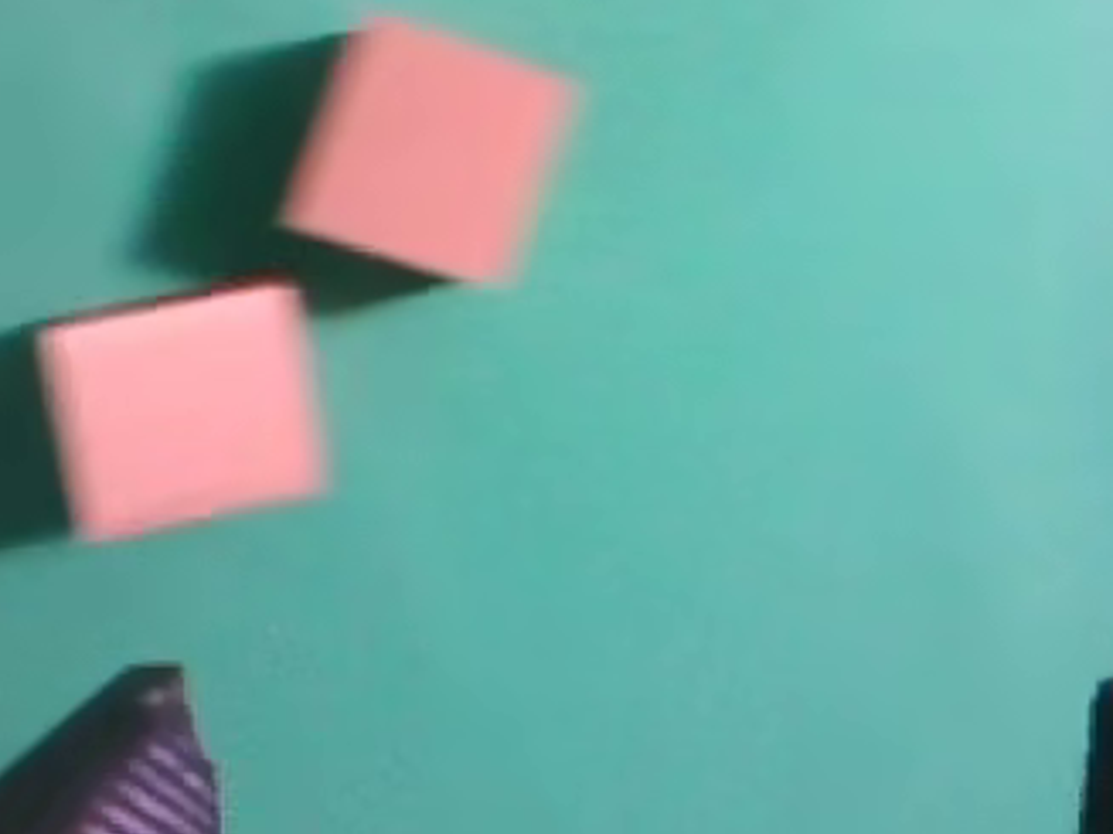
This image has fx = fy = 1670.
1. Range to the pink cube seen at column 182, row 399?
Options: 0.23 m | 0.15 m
0.23 m
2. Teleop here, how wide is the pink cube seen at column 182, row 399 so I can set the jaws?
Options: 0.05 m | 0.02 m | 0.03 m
0.03 m
